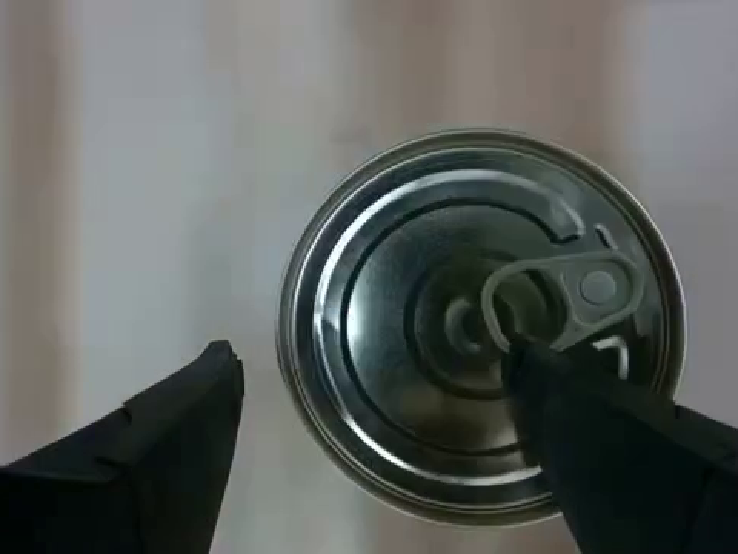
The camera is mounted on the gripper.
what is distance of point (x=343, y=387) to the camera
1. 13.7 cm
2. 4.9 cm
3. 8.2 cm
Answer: 1.
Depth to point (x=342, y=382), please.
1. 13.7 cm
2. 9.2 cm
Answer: 1.
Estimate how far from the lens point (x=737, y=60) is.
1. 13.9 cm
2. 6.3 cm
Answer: 1.
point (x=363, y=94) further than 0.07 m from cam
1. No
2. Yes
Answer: 2.
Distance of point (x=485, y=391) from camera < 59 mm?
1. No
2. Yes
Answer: 1.
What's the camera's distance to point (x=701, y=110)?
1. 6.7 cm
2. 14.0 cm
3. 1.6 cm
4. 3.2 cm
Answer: 2.
